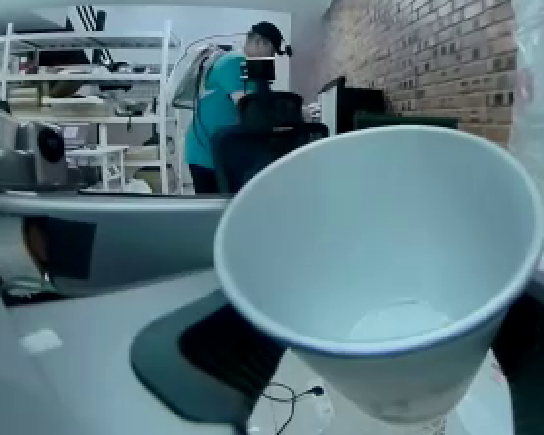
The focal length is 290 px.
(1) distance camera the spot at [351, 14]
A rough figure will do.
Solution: 2.03 meters
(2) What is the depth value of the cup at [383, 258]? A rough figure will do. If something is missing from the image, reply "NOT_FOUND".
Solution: 0.10 meters
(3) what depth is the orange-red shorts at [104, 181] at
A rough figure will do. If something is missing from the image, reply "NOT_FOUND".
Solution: NOT_FOUND
